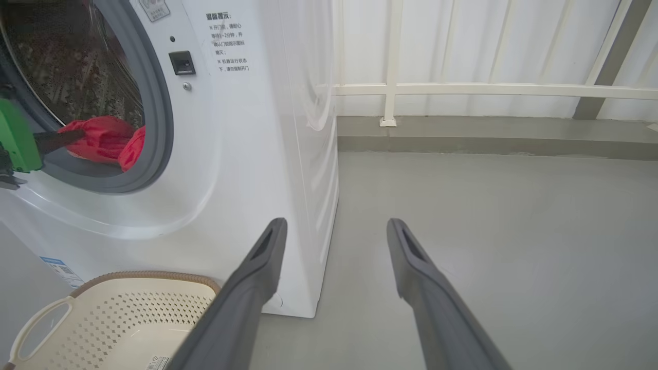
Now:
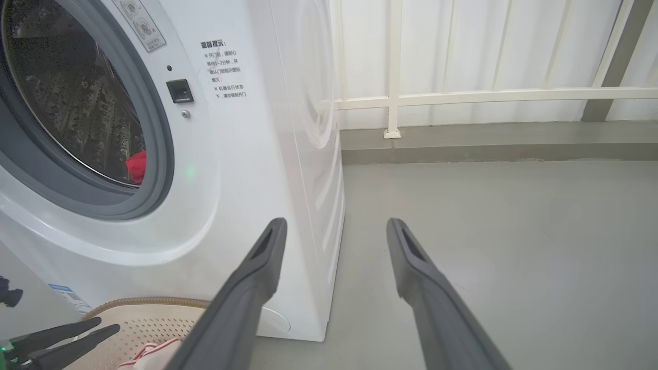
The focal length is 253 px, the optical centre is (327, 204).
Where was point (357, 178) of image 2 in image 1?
[351, 165]
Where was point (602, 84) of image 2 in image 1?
[595, 82]
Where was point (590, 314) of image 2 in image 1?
[567, 300]
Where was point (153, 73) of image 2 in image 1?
[155, 44]
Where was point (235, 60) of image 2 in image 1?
[240, 34]
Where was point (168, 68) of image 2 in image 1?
[171, 38]
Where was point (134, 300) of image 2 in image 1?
[129, 274]
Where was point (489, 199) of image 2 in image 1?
[478, 190]
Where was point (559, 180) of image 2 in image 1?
[546, 175]
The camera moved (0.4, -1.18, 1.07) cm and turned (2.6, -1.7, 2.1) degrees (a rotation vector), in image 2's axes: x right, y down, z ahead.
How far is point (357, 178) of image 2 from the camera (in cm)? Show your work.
Match in image 1: (351, 165)
Lens distortion: small
Corrected for the turn = (351, 165) rotated by (-2.6, 1.7, -2.1) degrees = (357, 176)
Disparity in y = 176 - 178 = -2 px, too small to triangulate
Depth by eye: about 100.6 cm
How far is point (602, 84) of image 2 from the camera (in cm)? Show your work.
Match in image 1: (595, 82)
Lens distortion: too large to triangulate
Depth by eye: about 92.2 cm
